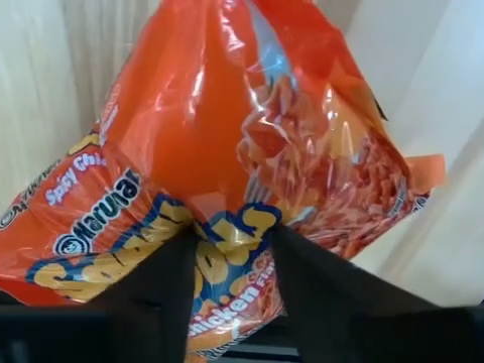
- How far away from the viewer does the orange Saucy Noodle packet at (x=238, y=145) sit?
[a] 3 in
[b] 2 in
- [a]
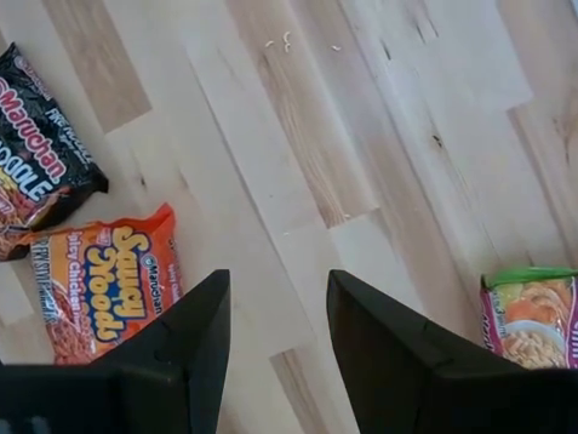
- How far away from the viewer does the orange Maruchan packet at (x=106, y=262) sit?
[a] 12 in
[b] 6 in
- [a]
